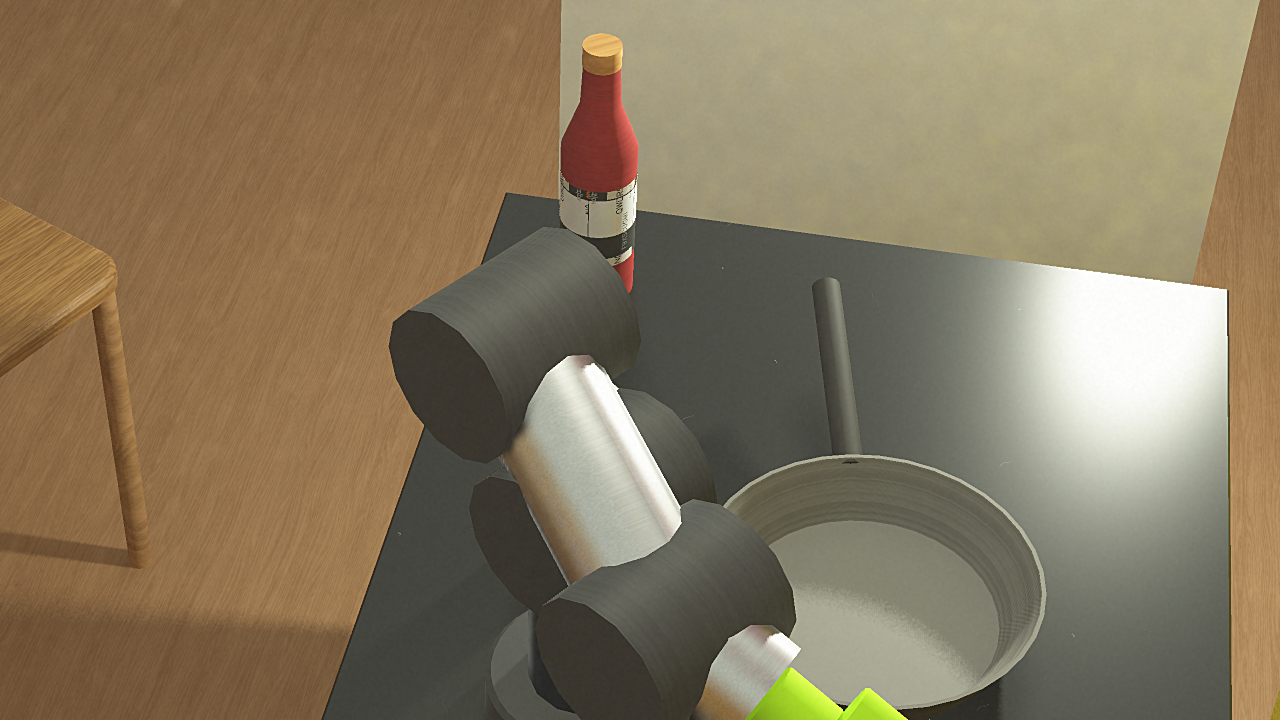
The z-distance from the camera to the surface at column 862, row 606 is 1.7m.
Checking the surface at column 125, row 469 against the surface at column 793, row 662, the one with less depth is the surface at column 793, row 662.
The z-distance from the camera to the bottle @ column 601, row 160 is 1.9m.
